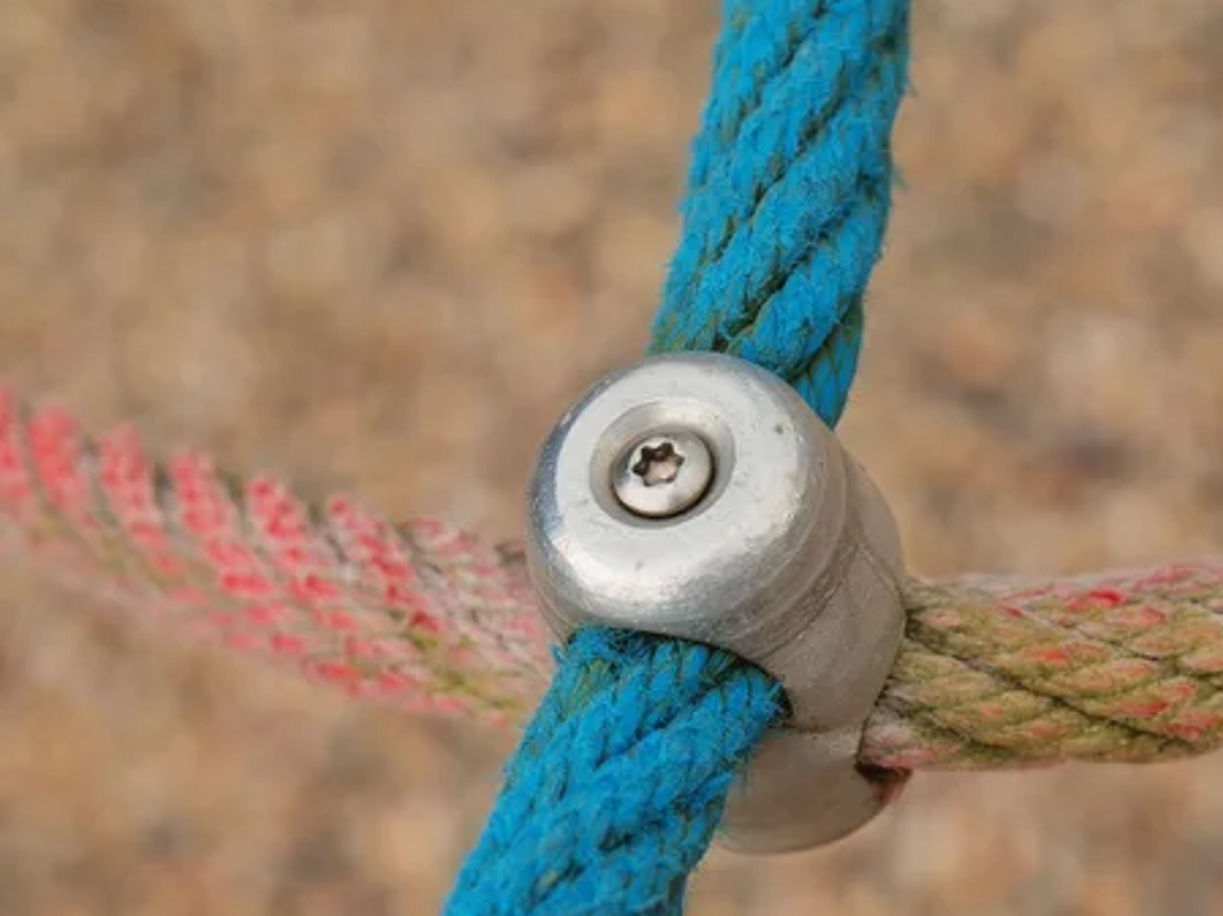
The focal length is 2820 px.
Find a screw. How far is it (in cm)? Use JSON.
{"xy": [664, 474], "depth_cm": 23.4}
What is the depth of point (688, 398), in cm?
23.8
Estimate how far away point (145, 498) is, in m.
0.304
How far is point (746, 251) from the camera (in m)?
0.259
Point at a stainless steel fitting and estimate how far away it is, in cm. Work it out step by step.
Location: (735, 566)
Edges: (615, 376), (876, 811)
Apparent span = sqrt((876 - 615)^2 + (811 - 376)^2) = 507 px
Physical span: about 4.2 cm
Depth = focal length * physical span / apparent span = 2820 * 4.2 / 507 = 23.4 cm
